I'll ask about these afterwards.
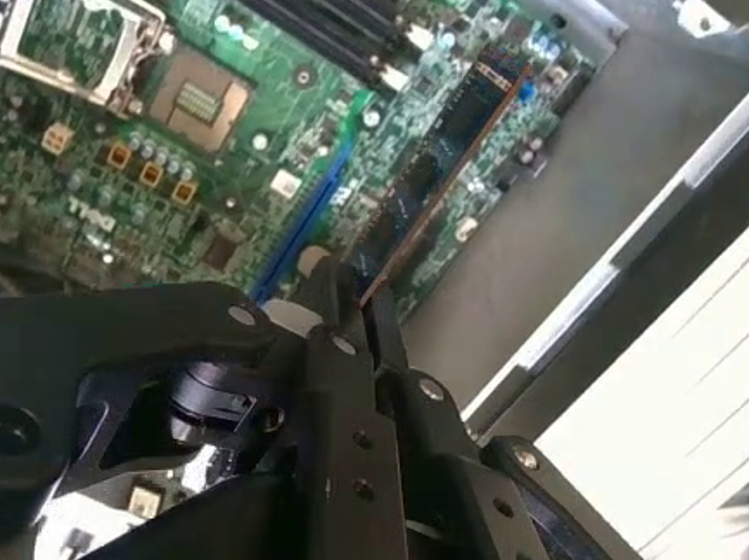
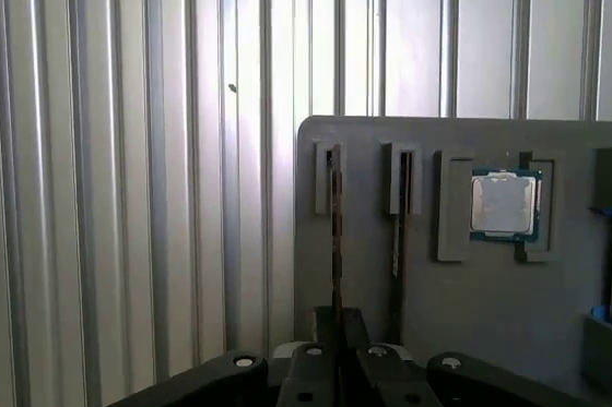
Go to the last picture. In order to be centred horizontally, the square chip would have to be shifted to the left.
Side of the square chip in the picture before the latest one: left.
